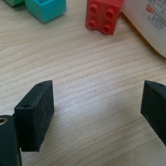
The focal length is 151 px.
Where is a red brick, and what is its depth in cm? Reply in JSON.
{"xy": [104, 16], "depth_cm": 14.2}
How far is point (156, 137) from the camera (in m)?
0.104
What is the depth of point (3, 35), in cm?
14.8
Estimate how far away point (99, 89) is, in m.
0.122
